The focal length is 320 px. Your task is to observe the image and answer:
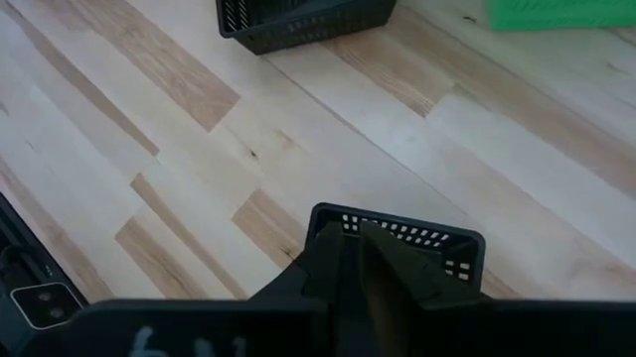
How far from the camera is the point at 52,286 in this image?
267 mm

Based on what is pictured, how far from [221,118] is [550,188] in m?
0.28

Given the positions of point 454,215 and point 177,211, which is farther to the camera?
point 177,211

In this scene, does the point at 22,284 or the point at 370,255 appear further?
the point at 22,284

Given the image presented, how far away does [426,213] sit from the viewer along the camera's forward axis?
0.855 feet

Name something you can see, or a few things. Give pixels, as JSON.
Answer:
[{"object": "black mesh basket", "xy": [422, 236]}]

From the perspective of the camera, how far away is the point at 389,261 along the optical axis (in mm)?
76

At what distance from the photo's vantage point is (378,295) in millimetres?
88

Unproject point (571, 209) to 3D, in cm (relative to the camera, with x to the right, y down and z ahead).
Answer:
(19.5, 2.2, 24.7)

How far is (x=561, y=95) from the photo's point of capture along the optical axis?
26.7 centimetres

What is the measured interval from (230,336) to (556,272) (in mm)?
281

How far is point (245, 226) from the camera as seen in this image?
279 millimetres

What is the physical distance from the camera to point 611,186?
0.25 meters

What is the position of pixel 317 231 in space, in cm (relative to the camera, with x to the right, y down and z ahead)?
(0.1, 3.5, 22.3)

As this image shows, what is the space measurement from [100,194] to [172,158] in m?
0.08

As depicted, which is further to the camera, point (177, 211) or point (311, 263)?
point (177, 211)

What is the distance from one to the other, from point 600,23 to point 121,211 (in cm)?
44.7

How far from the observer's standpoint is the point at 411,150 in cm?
27.4
